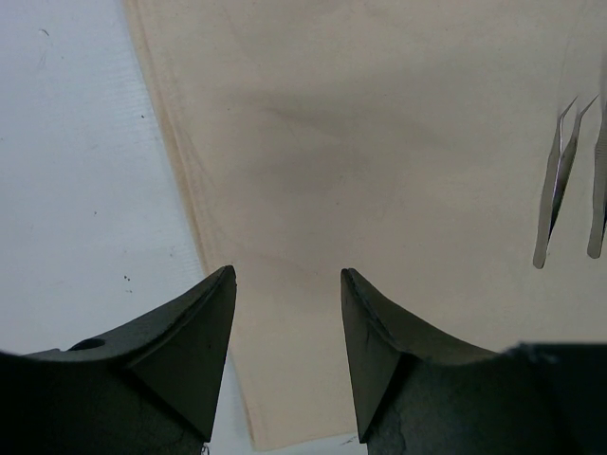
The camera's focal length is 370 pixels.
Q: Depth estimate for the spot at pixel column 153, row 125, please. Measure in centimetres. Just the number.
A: 23.2
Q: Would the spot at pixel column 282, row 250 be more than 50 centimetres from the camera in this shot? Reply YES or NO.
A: NO
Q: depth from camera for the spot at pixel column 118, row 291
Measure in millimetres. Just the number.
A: 270
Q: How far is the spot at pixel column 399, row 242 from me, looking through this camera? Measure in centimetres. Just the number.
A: 26.1
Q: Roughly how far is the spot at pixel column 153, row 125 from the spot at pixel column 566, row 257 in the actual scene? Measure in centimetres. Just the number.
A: 30.1
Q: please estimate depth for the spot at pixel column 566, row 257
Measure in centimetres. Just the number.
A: 26.9
